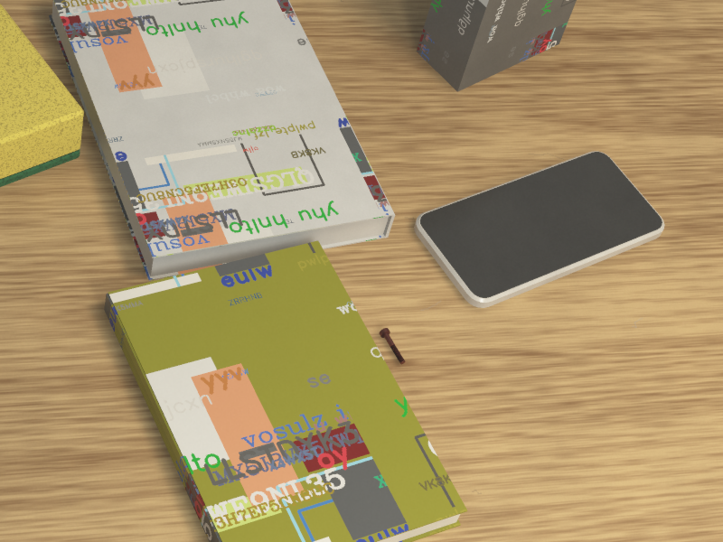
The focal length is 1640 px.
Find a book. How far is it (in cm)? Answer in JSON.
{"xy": [280, 405], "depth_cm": 83.7}
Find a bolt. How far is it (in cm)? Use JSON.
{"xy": [391, 344], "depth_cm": 88.9}
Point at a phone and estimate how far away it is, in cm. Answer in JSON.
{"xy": [538, 228], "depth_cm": 95.8}
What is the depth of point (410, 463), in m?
0.830
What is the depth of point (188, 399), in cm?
82.8
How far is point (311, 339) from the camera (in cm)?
86.7
